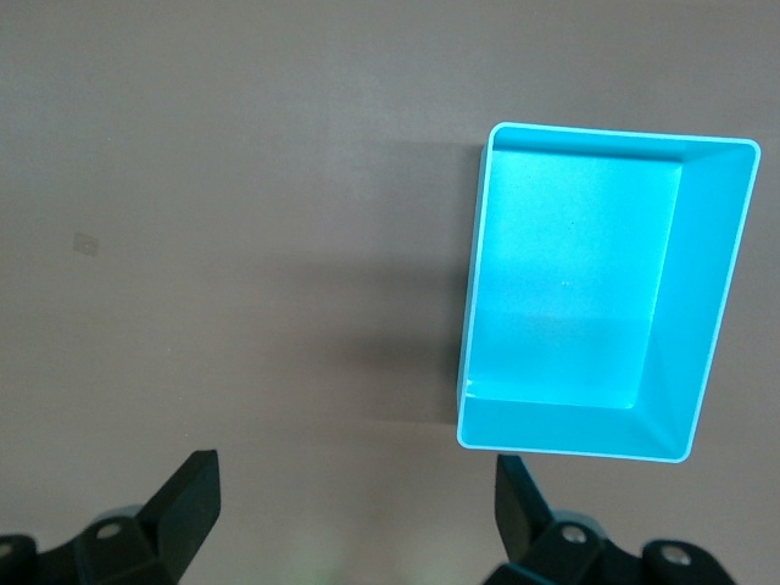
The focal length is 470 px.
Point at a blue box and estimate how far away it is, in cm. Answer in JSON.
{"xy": [607, 232], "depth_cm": 53.6}
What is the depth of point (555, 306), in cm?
55.6
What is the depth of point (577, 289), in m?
0.551
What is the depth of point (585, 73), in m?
0.498
